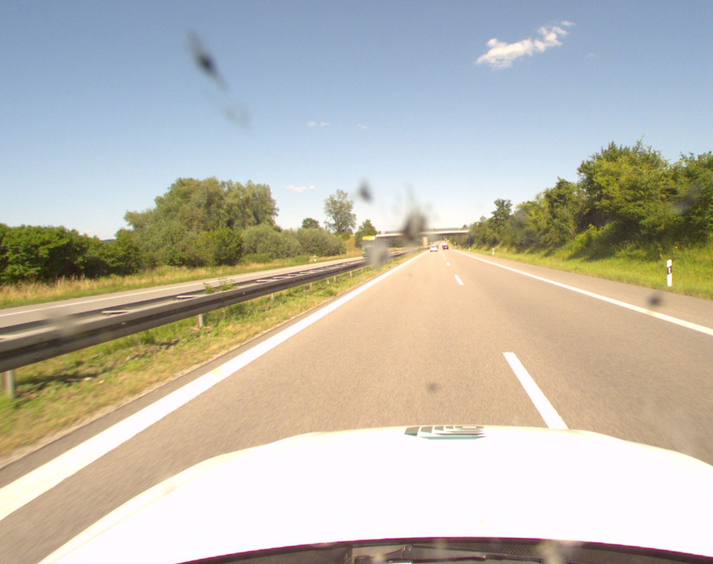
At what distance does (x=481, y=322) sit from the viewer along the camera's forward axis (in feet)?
30.1

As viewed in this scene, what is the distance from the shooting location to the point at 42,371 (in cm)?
716

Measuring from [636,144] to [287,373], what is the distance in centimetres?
3667

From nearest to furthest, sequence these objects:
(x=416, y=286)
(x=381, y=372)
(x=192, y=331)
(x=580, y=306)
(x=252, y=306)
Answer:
(x=381, y=372), (x=192, y=331), (x=580, y=306), (x=252, y=306), (x=416, y=286)

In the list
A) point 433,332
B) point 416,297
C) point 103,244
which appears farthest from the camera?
point 103,244

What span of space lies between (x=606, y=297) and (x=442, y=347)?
795cm

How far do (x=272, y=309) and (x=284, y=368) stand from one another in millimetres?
5388

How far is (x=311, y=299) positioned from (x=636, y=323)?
843 cm

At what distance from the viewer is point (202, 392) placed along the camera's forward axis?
5575mm

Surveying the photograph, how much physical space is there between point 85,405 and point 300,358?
251cm

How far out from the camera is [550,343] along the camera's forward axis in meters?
7.02

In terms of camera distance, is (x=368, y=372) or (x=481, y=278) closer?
(x=368, y=372)

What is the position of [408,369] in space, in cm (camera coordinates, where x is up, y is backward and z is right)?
(-104, -601, 69)

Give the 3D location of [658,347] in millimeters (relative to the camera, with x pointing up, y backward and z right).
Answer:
(-939, -6435, 4344)

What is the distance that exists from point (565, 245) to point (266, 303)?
36251mm

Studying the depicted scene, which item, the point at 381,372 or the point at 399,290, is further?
the point at 399,290

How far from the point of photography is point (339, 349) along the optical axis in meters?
7.46

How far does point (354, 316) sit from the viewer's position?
10901 millimetres

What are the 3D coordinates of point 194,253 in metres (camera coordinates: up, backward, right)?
(3.04, -52.84, -15.84)

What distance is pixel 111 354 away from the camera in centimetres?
750

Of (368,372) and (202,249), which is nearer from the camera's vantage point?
(368,372)

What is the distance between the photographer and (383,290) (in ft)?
54.9

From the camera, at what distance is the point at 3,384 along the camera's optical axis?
6.39 m
